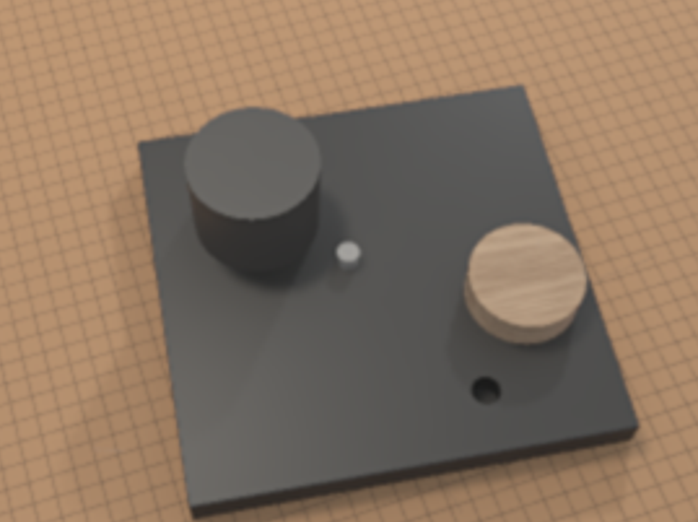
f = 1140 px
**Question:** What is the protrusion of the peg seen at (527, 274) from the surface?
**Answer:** 14 mm

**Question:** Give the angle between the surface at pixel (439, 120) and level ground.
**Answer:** 0°

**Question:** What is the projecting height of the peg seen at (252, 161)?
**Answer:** 39 mm

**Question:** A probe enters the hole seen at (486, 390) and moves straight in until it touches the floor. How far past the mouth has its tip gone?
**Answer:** 11 mm

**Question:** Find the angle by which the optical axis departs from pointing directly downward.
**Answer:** 30°

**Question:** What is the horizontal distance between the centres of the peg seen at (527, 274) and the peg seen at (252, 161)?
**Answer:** 109 mm

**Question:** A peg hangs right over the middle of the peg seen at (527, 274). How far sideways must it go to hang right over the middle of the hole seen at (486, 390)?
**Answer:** 45 mm

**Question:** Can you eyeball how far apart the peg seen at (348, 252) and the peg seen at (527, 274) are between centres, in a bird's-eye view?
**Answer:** 69 mm

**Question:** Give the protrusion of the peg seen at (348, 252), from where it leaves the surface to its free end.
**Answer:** 6 mm

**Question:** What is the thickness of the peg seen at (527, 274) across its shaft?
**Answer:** 44 mm

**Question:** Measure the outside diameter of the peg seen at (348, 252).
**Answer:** 9 mm

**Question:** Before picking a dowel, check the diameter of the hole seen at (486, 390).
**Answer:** 11 mm

